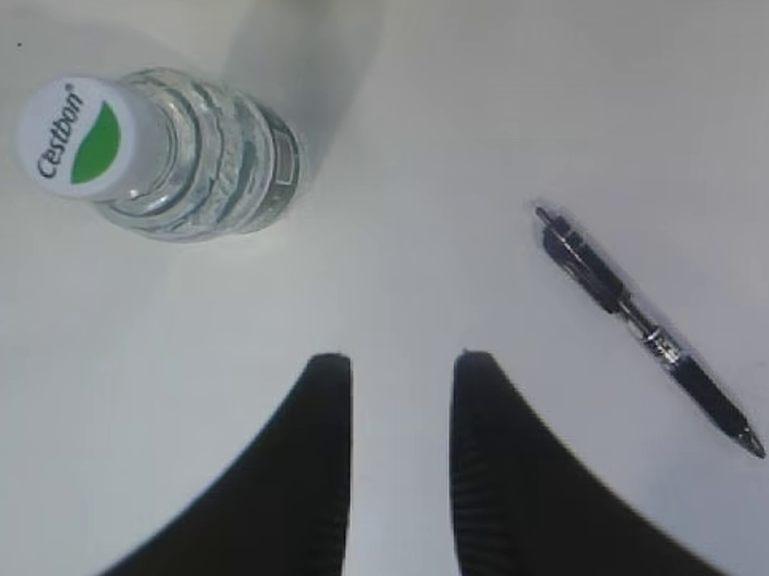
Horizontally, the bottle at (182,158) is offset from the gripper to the left.
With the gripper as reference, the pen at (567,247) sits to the right.
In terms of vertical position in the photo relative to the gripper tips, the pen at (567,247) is further up.
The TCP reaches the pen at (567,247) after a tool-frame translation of 7.8 cm to the right, 7.3 cm down and 22.4 cm forward.
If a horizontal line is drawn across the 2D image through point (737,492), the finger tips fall above it.
